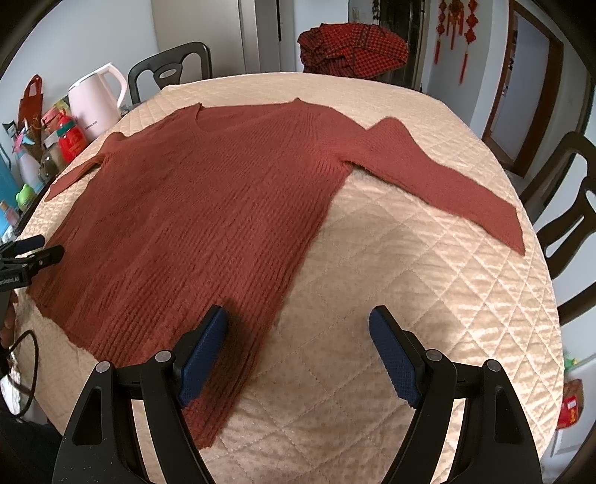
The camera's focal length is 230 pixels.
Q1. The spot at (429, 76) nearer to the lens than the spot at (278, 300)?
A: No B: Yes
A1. A

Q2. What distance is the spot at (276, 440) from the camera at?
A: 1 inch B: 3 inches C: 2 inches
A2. B

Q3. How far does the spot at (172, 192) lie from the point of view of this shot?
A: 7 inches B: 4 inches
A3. A

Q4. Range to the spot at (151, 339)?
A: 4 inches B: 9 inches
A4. A

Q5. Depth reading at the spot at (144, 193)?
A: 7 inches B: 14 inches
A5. A

